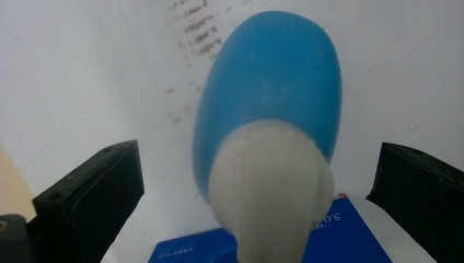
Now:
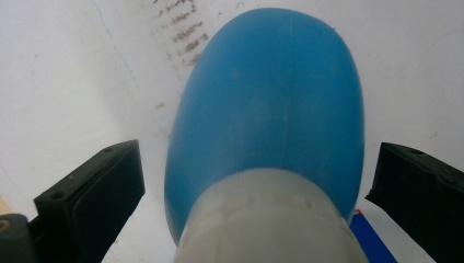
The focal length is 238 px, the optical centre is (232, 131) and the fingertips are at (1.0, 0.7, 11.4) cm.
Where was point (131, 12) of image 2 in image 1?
[148, 3]
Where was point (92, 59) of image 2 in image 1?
[109, 45]
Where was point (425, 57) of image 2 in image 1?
[409, 57]
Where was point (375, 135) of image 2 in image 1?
[362, 126]
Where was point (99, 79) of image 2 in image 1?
[114, 63]
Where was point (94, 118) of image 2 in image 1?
[109, 100]
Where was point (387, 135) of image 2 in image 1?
[373, 127]
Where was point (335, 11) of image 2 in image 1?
[331, 13]
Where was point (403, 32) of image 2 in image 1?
[391, 34]
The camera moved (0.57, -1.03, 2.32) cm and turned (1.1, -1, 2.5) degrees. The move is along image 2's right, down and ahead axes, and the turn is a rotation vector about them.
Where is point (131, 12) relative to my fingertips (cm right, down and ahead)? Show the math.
In image 1: (148, 3)
Lens distortion: small
With the camera's turn undone = (148, 3) rotated by (-1.1, 1, -2.5) degrees = (148, 13)
Shift in x = 148 - 131 = 17 px
Pixels from centre = 148 - 232 = -84 px
Depth = (focal length · move right - pixels from centre · move ahead) / shift = (238 · 0.57 - (-84) · 2.32) / 17 = (135.66 - (-194.88)) / 17 = 330.54 / 17 = 19.4 cm
Right of the camera = (x - centre x) · depth / focal length = (131 - 232) · 19.4 / 238 = -8.2 cm
Down from the camera = (y - centre y) · depth / focal length = (12 - 131) · 19.4 / 238 = -9.7 cm
From the fingertips = (right, down, depth) - fingertips = (-8.2, -9.7, 19.4) - (1.0, 0.7, 11.4) = (-9.2, -10.4, 8.0) cm
If I closed now, would that point be between the fingertips? no
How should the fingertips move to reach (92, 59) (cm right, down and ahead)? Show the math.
In image 1: (109, 45)
Lens distortion: small
With the camera's turn undone = (109, 45) rotated by (-1.1, 1, -2.5) degrees = (112, 56)
Shift in x = 112 - 92 = 20 px
Pixels from centre = 112 - 232 = -120 px
Depth = (focal length · move right - pixels from centre · move ahead) / shift = (238 · 0.57 - (-120) · 2.32) / 20 = (135.66 - (-278.4)) / 20 = 414.06 / 20 = 20.7 cm
Right of the camera = (x - centre x) · depth / focal length = (92 - 232) · 20.7 / 238 = -12.2 cm
Down from the camera = (y - centre y) · depth / focal length = (59 - 131) · 20.7 / 238 = -6.3 cm
From the fingertips = (right, down, depth) - fingertips = (-12.2, -6.3, 20.7) - (1.0, 0.7, 11.4) = (-13.2, -7.0, 9.3) cm
If I closed now, would that point be between the fingertips? no
